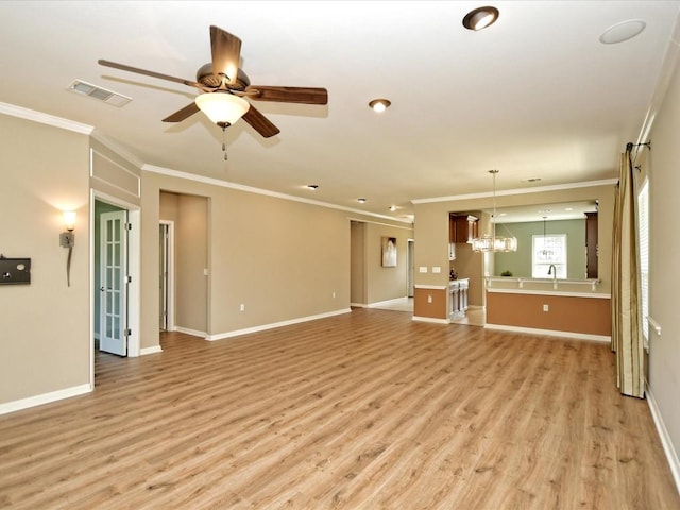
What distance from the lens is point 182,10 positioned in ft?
6.63

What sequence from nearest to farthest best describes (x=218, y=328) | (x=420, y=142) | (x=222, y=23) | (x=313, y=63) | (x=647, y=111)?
(x=222, y=23)
(x=313, y=63)
(x=647, y=111)
(x=420, y=142)
(x=218, y=328)

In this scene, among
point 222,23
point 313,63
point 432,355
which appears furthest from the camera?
point 432,355

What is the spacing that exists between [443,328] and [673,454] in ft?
16.1

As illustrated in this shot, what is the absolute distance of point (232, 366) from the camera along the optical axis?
485 centimetres

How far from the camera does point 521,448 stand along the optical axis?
109 inches

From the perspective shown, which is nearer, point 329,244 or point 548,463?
point 548,463

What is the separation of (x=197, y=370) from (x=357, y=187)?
4111mm

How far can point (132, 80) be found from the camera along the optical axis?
281cm

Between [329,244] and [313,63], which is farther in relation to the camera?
[329,244]

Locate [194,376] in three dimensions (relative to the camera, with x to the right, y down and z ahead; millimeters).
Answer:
(-1725, 1447, 4426)

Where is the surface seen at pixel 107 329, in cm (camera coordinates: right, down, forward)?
(-347, 112, 556)

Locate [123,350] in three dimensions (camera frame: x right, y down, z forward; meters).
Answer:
(-3.08, 1.36, 5.31)

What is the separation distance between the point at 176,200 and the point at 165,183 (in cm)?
145

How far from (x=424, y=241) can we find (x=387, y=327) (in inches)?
83.7

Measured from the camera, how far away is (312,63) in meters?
2.56

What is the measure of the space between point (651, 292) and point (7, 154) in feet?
20.2

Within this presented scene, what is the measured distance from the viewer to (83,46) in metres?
2.39

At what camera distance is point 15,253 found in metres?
3.46

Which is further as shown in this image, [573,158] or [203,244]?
[203,244]

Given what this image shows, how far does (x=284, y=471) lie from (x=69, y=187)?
3472 millimetres

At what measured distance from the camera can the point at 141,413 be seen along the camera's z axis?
3.40 m

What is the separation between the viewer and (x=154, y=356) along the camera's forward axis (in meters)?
5.32
